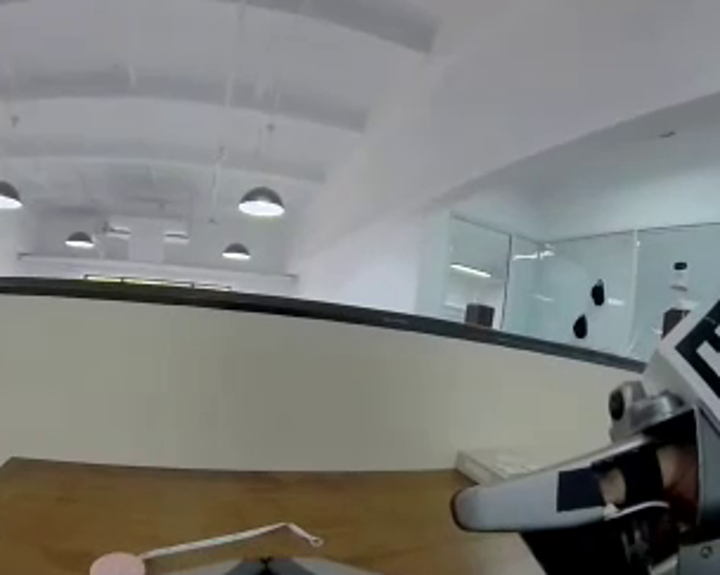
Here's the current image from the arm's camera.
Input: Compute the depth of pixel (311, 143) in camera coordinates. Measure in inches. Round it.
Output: 185 in.
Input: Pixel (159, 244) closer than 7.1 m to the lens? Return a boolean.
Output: True
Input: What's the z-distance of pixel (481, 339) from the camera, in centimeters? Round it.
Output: 71 cm.
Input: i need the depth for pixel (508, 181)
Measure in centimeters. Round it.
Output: 300 cm.
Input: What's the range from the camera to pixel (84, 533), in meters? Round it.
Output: 0.23 m.
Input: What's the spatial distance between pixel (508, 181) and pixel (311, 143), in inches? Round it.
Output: 105 in.
